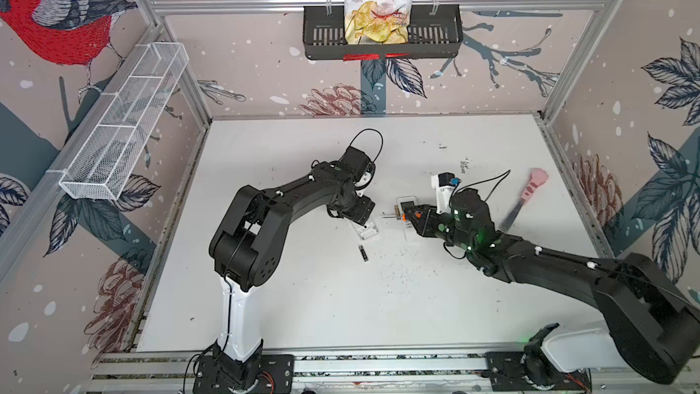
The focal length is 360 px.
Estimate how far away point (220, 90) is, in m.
1.203
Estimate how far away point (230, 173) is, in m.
1.093
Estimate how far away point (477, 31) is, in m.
1.043
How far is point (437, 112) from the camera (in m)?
1.268
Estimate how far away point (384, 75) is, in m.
1.173
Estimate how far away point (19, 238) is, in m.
0.557
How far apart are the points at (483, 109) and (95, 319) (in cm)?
122.6
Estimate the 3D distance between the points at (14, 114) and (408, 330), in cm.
88.0
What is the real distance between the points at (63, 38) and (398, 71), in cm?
84.3
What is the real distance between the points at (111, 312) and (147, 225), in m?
0.221
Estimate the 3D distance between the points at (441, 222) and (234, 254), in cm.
43.2
